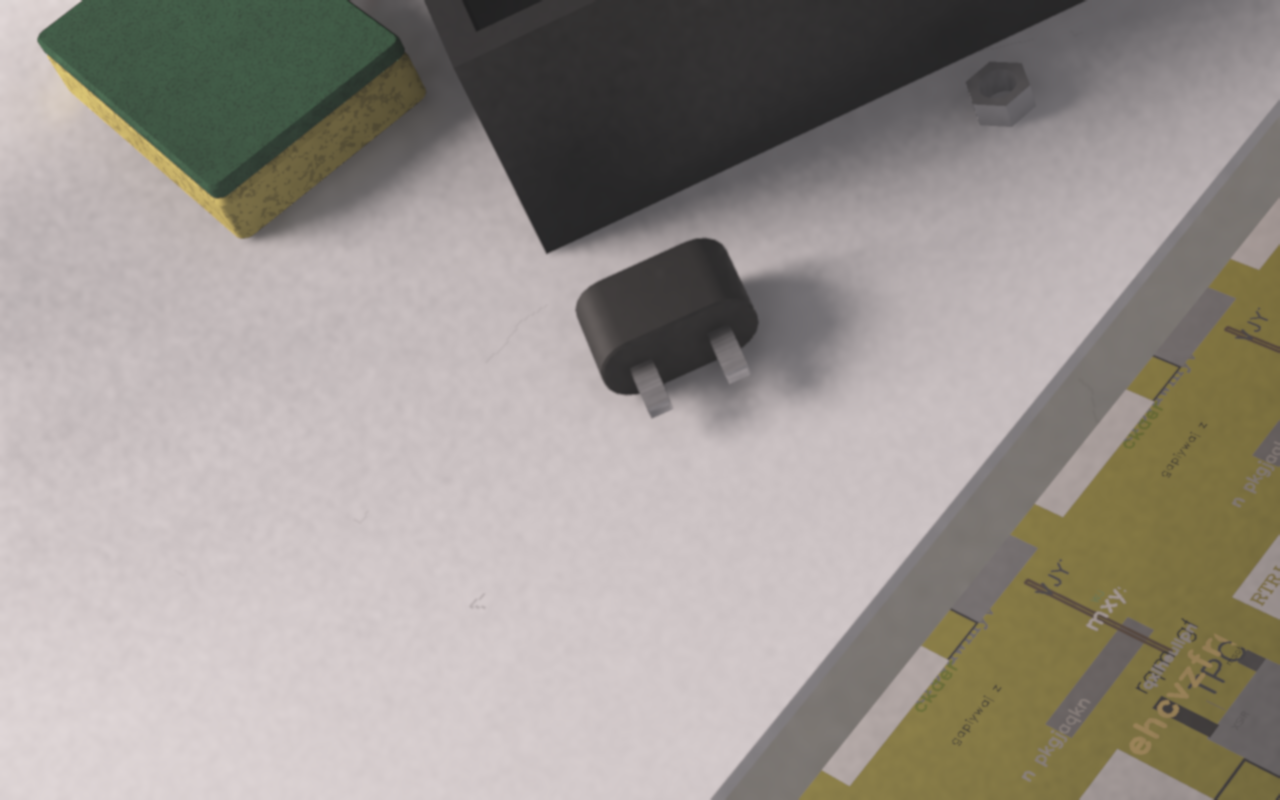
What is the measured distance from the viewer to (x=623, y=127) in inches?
30.03

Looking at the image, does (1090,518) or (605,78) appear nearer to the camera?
(605,78)

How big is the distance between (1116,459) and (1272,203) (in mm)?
1121

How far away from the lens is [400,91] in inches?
32.79

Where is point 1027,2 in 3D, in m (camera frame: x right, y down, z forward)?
(0.107, -0.110, 0.777)

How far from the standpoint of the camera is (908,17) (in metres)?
0.767

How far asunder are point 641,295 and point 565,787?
137 mm

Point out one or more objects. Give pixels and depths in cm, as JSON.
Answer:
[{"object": "plug", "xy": [668, 321], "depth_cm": 72.8}]

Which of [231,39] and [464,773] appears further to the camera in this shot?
[231,39]

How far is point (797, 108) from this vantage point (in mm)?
778

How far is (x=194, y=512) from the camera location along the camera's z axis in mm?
766

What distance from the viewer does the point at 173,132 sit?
829mm

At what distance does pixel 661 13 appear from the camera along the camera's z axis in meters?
0.740

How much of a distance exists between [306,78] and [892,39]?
176 millimetres

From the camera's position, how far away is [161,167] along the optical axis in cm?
85.0

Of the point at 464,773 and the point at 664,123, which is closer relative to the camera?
the point at 464,773

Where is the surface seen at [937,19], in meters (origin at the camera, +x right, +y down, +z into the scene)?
(0.081, -0.104, 0.771)

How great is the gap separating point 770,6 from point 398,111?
138 millimetres
